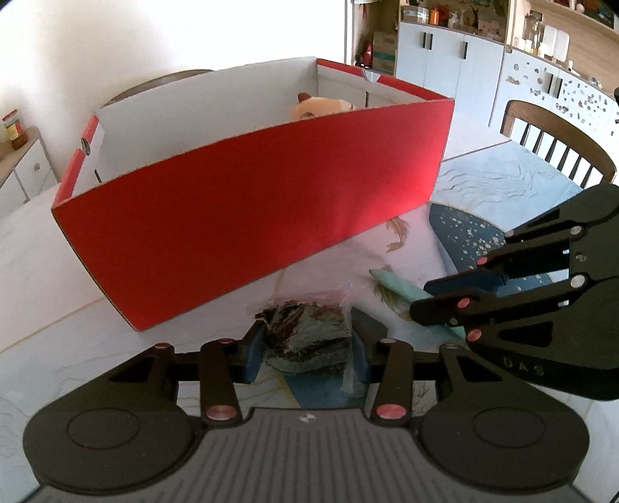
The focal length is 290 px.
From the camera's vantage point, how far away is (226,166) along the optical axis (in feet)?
0.432

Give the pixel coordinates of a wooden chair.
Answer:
(563, 125)

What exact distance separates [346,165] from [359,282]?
0.268 ft

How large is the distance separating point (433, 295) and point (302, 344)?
9.4cm

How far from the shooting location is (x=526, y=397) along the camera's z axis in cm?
5.2

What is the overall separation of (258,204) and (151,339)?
0.116m

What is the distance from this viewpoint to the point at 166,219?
0.434 ft

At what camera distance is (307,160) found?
156 mm

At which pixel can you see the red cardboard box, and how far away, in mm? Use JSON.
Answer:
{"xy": [247, 216], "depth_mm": 160}

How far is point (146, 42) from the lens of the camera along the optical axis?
66.3cm

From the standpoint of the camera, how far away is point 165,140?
282 millimetres

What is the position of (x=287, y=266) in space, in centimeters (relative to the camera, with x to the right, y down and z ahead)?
(-1.3, 0.7, 21.3)

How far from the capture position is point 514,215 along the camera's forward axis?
10.16 inches

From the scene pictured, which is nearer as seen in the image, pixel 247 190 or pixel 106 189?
pixel 106 189

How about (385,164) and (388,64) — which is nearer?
(385,164)

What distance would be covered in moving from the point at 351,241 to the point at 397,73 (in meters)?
2.594

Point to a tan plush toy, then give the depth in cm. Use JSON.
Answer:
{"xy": [317, 106], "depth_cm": 18.0}

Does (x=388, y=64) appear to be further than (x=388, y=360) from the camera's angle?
Yes

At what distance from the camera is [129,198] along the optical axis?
0.372 feet

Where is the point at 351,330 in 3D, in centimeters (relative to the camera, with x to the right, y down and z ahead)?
(2.1, 3.3, 12.8)
